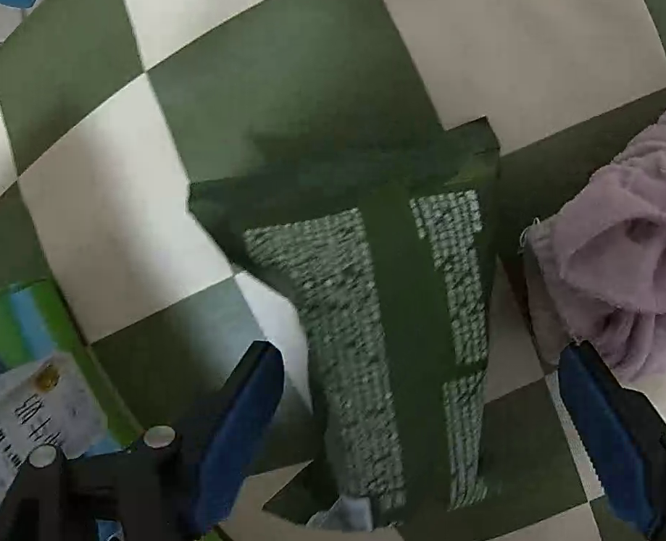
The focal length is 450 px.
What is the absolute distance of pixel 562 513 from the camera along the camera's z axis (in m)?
0.154

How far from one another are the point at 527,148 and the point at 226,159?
90 mm

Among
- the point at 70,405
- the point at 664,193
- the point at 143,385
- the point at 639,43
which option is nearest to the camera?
the point at 664,193

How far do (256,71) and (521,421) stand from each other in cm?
14.6

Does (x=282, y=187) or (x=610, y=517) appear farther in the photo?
(x=610, y=517)

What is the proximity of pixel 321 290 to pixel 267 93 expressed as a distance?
66 mm

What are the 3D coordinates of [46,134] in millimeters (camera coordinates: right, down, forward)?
(-113, -47, 139)

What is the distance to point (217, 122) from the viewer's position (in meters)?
0.128

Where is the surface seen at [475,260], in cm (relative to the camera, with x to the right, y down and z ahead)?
(3.2, -0.2, 9.7)

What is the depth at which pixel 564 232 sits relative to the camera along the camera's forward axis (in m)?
0.090

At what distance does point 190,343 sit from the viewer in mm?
151

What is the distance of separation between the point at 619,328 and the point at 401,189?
0.212ft

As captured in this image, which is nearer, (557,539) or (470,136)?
(470,136)

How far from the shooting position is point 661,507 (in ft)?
0.162

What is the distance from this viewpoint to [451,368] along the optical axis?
0.098m

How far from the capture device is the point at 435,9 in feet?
0.357

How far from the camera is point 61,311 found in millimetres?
155

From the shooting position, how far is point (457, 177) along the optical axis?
3.80 inches

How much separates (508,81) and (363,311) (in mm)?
78

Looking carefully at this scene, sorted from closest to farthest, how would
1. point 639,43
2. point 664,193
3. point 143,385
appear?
point 664,193 < point 639,43 < point 143,385

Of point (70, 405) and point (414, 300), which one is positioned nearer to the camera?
point (414, 300)

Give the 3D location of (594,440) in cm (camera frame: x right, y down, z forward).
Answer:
(5.4, 3.9, 7.9)

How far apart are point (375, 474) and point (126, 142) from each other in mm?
125
